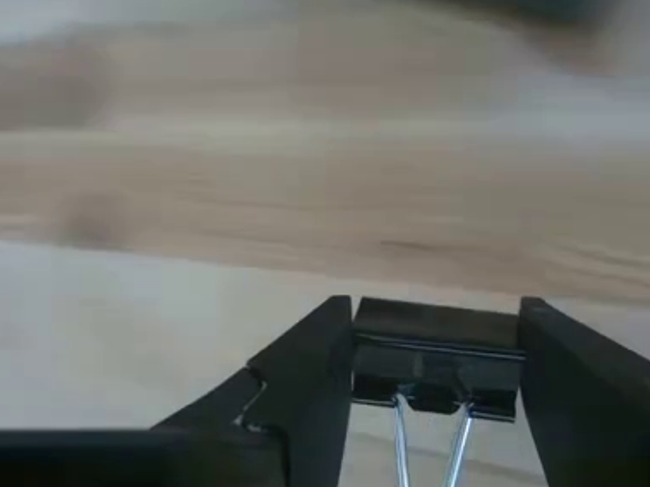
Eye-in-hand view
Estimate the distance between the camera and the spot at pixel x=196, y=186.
7.1 inches.

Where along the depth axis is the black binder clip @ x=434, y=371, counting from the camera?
3.9 inches.

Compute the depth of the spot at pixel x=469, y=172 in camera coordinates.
5.4 inches.

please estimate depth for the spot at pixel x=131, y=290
7.7 inches.

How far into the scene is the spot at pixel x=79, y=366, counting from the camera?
8.2 inches.

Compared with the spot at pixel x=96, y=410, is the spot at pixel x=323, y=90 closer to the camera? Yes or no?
Yes.

